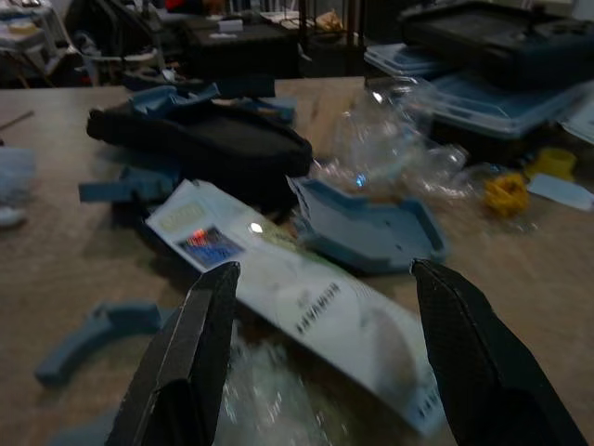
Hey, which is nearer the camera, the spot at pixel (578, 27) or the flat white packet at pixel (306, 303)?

flat white packet at pixel (306, 303)

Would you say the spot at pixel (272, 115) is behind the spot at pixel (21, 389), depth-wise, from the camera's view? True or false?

True

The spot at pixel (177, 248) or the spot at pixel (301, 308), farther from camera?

spot at pixel (177, 248)

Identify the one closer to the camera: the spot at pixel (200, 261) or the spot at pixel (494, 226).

spot at pixel (200, 261)

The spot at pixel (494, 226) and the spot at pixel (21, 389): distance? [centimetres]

24.5

